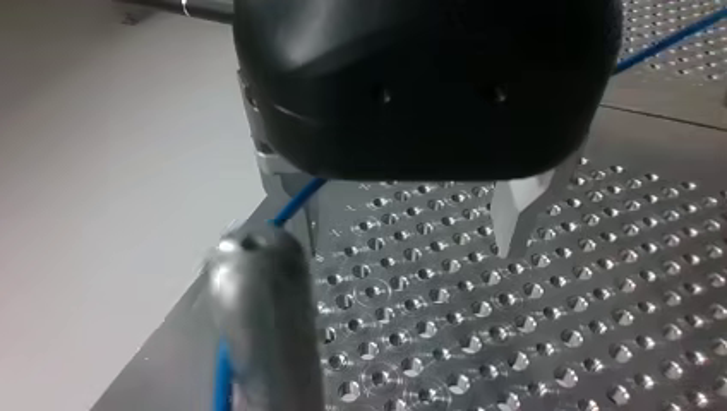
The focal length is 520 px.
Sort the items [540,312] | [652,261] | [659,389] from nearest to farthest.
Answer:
[659,389]
[540,312]
[652,261]

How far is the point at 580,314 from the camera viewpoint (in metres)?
0.239

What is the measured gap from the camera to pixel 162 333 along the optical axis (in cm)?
23.3

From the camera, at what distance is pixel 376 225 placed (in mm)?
280

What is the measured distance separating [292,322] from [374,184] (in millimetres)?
243

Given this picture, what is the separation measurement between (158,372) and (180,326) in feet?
0.076

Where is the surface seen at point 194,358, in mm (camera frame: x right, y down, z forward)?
(-75, 59, 223)

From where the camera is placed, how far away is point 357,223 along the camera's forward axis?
28.1cm

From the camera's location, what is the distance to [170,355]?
225 millimetres

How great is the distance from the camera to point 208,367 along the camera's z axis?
8.69 inches

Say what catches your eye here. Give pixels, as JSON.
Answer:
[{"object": "blue cable", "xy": [297, 199]}]

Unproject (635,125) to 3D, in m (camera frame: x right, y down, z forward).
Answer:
(0.174, -0.063, 0.344)

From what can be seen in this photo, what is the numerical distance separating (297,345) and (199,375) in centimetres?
17.2

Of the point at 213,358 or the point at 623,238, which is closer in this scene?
the point at 213,358

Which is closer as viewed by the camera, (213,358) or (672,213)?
(213,358)

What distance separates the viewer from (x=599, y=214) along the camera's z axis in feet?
0.935

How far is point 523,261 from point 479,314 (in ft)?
0.131

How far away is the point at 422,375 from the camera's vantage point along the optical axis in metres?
0.217
